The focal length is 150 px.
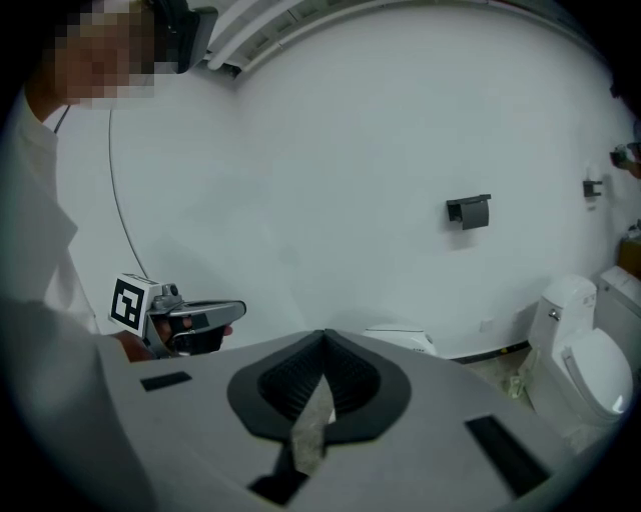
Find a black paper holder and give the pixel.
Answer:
(470, 211)

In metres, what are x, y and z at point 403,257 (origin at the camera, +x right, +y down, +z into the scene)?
(0.401, 0.008, 0.716)

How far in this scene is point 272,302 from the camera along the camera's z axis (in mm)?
906

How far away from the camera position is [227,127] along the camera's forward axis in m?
0.728

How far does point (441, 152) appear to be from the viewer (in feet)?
1.646

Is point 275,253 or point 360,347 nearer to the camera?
point 360,347

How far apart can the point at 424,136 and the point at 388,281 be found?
0.746 metres

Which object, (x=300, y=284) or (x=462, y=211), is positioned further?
(x=300, y=284)

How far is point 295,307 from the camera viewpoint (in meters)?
1.073

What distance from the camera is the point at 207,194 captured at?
63.0 centimetres

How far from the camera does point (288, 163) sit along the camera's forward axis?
0.802 m

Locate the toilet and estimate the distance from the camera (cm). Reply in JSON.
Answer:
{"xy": [403, 341], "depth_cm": 54.0}

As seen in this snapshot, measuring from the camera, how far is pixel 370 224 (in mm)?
736

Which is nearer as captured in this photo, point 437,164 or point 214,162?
point 437,164

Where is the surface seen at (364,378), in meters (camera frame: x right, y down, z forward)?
(0.020, 0.062, 0.063)

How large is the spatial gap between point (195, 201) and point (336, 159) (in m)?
0.723

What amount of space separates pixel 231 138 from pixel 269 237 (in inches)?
28.84

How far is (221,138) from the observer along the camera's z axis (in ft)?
2.277

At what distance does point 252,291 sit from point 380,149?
3.242 feet
